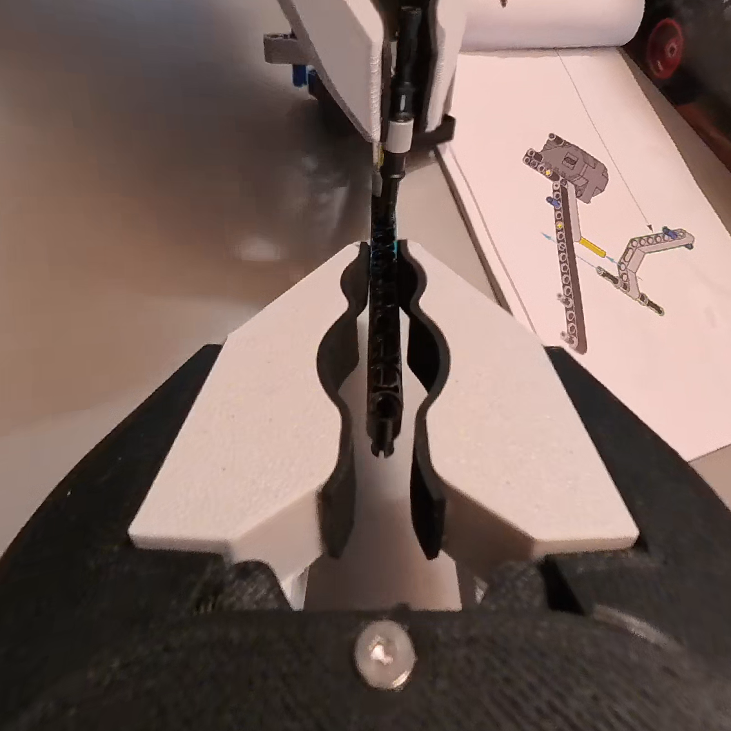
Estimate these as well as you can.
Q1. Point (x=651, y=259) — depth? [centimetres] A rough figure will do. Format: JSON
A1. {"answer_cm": 21}

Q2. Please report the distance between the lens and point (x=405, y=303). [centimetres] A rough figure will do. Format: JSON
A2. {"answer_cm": 13}

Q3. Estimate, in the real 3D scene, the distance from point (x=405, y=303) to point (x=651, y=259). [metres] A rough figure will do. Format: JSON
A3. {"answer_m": 0.14}

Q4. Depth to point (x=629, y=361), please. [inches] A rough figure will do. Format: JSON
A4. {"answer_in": 8}

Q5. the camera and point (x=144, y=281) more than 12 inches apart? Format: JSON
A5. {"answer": false}

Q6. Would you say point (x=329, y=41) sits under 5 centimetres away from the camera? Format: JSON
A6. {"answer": false}

